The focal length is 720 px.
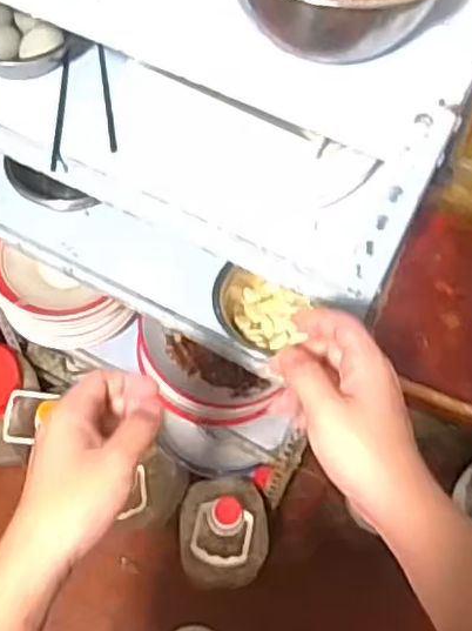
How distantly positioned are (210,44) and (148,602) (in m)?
1.185

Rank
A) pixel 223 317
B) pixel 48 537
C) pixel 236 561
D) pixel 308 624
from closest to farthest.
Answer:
pixel 48 537 < pixel 223 317 < pixel 236 561 < pixel 308 624

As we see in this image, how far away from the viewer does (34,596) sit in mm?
428

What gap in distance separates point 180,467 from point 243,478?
0.114m

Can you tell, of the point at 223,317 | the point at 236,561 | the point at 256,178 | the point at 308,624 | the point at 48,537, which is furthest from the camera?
the point at 308,624

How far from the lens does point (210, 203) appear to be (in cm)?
72.2

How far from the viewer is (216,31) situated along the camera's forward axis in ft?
1.759

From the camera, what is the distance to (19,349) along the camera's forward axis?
139.3 cm

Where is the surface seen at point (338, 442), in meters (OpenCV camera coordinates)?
(0.062, 0.076, 0.449)

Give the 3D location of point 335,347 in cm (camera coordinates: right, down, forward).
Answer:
(6.9, 2.1, 50.7)

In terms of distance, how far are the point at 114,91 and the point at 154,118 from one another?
0.060 m

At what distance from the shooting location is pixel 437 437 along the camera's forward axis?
4.403 ft

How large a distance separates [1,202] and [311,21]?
63.2 cm

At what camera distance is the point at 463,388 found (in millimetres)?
736

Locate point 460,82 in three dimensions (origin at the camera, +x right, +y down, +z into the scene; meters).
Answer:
(0.155, -0.160, 0.487)

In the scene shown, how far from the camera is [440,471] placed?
1349mm

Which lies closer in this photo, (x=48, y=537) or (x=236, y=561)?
(x=48, y=537)

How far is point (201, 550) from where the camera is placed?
1.192 meters

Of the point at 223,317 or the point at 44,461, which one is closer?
the point at 44,461

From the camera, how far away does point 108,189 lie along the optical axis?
2.429ft

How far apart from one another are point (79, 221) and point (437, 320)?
0.492 m

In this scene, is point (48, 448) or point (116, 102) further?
point (116, 102)

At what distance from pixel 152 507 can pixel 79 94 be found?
0.759m
